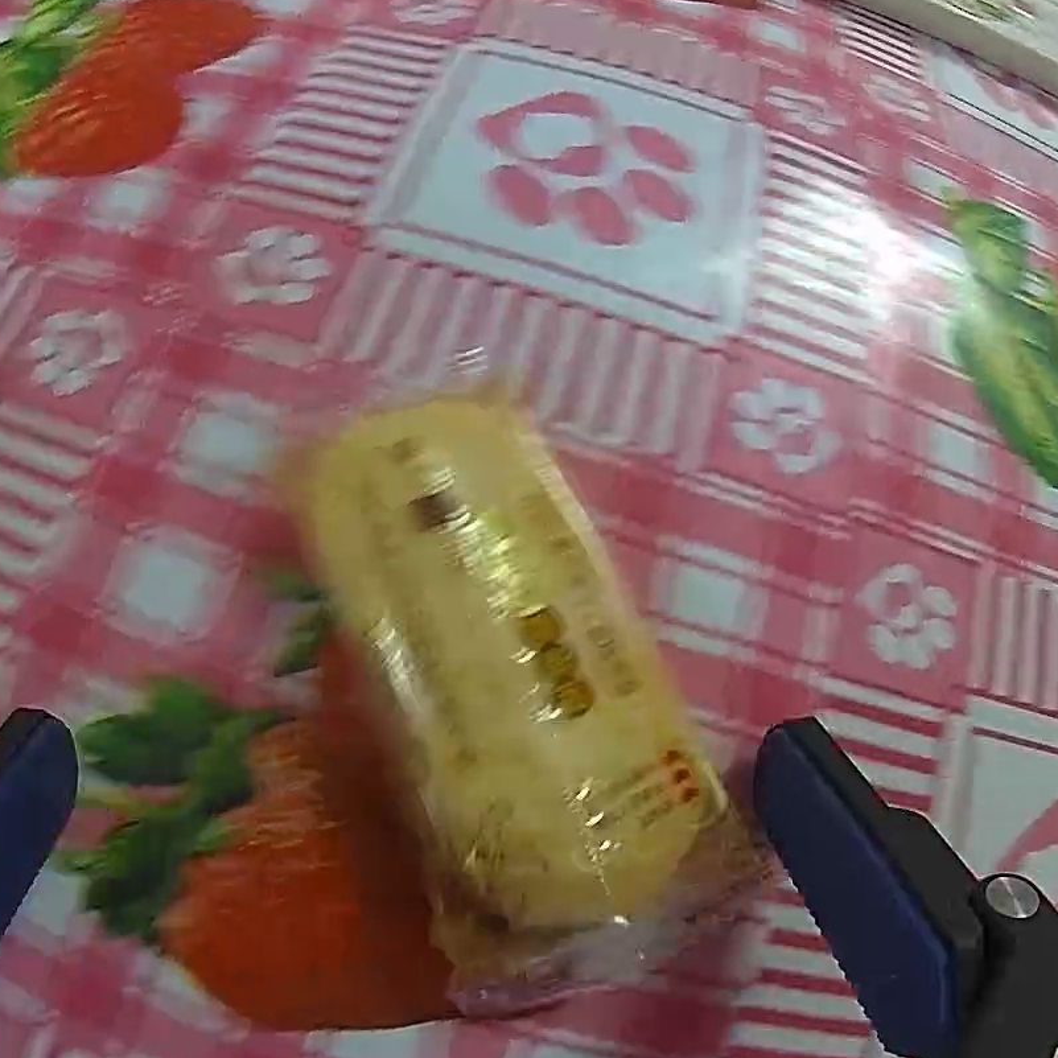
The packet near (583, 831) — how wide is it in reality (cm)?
3.8
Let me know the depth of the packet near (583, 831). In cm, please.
9.5
